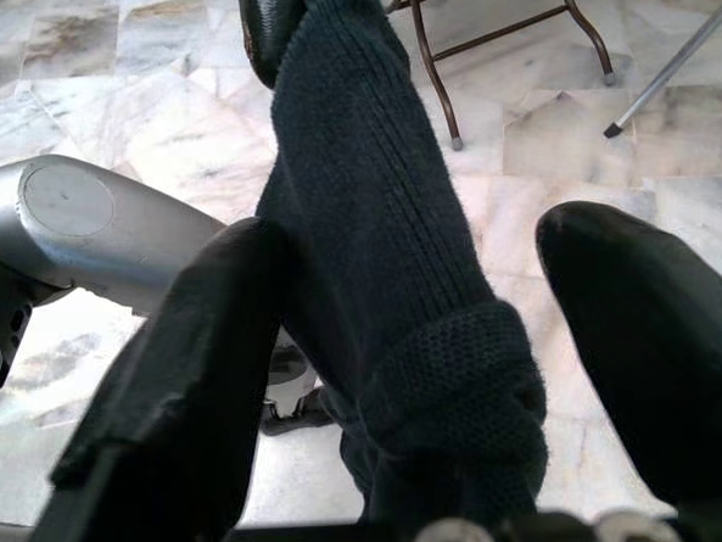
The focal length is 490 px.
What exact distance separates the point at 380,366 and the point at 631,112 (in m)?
1.19

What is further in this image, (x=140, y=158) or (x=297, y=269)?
(x=140, y=158)

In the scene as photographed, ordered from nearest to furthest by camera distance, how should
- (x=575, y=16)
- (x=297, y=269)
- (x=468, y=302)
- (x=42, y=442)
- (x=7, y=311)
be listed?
(x=468, y=302), (x=297, y=269), (x=7, y=311), (x=42, y=442), (x=575, y=16)

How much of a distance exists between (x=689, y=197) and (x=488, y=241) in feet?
1.34

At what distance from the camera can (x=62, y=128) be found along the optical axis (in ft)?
4.19

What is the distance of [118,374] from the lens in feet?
0.21

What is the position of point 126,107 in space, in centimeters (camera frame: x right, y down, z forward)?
(-62.0, -43.1, 129.1)

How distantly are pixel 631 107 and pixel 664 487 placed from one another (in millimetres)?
1180

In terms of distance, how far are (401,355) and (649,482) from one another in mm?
41

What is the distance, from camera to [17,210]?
254mm

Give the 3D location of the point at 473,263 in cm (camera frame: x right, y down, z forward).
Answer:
(1.7, -0.1, 7.2)

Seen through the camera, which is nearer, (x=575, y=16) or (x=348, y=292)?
(x=348, y=292)

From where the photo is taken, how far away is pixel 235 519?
7.0 centimetres

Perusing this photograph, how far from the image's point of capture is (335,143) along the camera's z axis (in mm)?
78

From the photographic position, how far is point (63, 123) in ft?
4.22

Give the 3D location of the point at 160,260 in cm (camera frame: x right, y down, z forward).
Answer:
(-11.9, -0.6, 29.2)

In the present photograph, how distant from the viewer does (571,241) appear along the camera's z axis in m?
0.08

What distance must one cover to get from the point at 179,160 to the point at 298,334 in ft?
3.84

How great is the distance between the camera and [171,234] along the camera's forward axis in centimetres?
30.1

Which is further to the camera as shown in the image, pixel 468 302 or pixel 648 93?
pixel 648 93

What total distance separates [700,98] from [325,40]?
1.33 m

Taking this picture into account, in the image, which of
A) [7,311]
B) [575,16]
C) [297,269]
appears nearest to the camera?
[297,269]

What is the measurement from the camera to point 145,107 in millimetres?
1282
